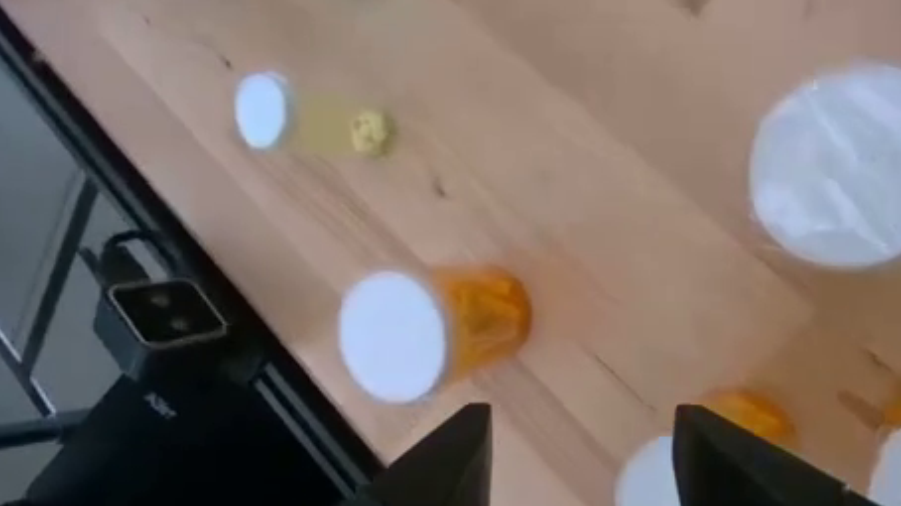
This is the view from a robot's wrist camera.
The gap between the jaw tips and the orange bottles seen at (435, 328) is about 0.10 meters.
